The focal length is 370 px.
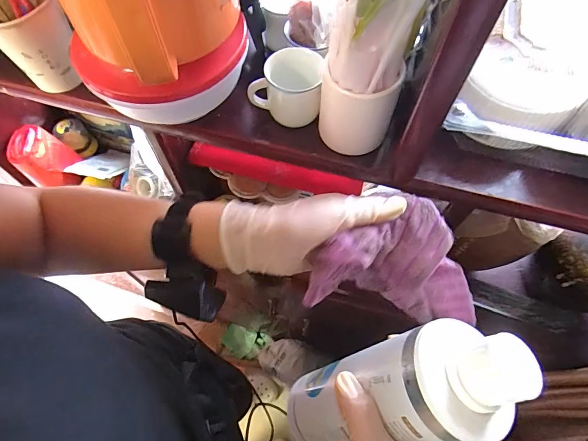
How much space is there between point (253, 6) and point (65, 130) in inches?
17.01

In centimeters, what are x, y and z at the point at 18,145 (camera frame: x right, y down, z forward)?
(-41.5, -11.3, 53.9)

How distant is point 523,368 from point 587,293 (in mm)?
411

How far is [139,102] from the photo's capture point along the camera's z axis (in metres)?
0.287

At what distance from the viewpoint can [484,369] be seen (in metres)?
0.185

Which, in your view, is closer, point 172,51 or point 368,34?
point 368,34

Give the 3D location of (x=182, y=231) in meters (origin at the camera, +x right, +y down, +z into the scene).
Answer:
(-0.095, 0.009, 0.313)

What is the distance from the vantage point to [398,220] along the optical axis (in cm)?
30.4

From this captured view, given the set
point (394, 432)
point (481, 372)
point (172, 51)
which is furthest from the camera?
point (172, 51)

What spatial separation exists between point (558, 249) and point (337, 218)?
1.170ft

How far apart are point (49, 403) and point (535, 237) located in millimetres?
491

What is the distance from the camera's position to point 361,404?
0.215m

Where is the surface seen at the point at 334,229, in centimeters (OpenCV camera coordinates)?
(3.1, 0.7, 28.4)

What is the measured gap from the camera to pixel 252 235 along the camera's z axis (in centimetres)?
28.5

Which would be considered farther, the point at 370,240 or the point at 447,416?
the point at 370,240

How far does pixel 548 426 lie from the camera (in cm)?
59.8

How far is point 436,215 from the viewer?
296mm

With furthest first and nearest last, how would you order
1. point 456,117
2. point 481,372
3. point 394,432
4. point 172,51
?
point 456,117 → point 172,51 → point 394,432 → point 481,372

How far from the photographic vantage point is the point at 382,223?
0.297 m

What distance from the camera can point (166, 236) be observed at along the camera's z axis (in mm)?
312

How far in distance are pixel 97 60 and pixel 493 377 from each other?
1.112 ft

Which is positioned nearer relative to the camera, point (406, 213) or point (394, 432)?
point (394, 432)

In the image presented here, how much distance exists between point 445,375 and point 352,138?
202 millimetres
